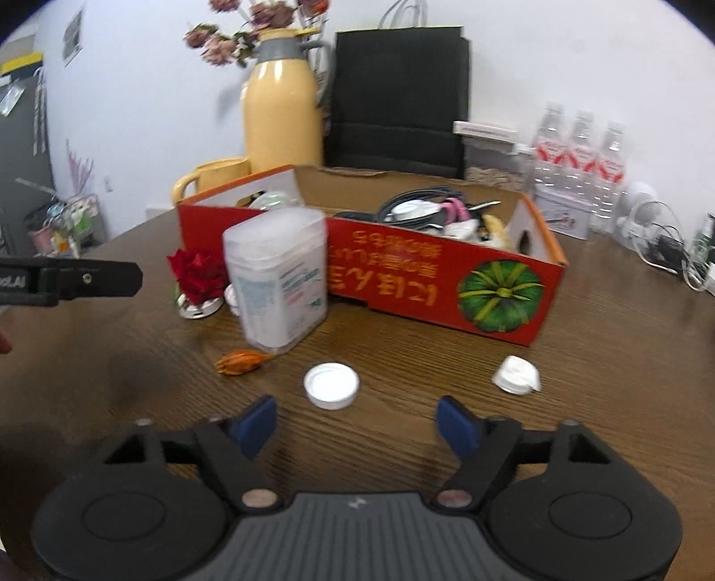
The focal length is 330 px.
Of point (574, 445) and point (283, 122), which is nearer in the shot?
point (574, 445)

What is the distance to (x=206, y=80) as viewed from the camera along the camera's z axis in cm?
72.6

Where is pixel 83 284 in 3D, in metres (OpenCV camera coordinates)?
(-0.130, -0.018, 0.116)

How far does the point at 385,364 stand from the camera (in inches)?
8.52

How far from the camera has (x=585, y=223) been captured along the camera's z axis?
1.441 feet

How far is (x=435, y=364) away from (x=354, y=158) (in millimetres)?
509

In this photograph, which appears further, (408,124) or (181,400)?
(408,124)

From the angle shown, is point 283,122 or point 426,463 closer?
point 426,463

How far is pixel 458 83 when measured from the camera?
0.424m

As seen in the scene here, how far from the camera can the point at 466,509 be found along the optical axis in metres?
0.053

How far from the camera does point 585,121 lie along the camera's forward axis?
1.371 feet

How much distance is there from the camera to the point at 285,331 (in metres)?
0.213

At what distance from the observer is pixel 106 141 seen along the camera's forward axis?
3.462 feet

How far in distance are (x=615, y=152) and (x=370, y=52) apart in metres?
0.489

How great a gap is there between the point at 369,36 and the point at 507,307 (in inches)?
22.36

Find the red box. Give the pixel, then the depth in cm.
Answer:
(429,286), 23.0 cm

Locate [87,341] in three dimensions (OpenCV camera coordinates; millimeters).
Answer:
(-246, 17, 227)

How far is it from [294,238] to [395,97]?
0.474 m
